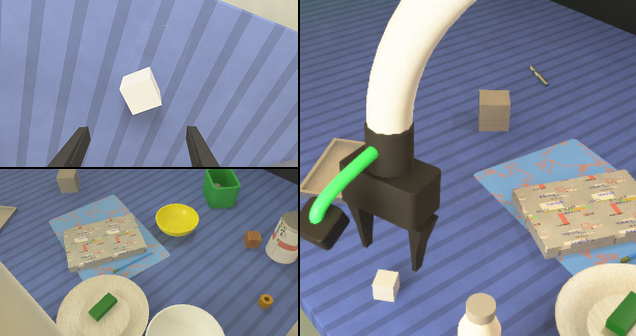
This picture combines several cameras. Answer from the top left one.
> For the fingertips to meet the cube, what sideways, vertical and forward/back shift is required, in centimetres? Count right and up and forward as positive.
(0, 2, 3)
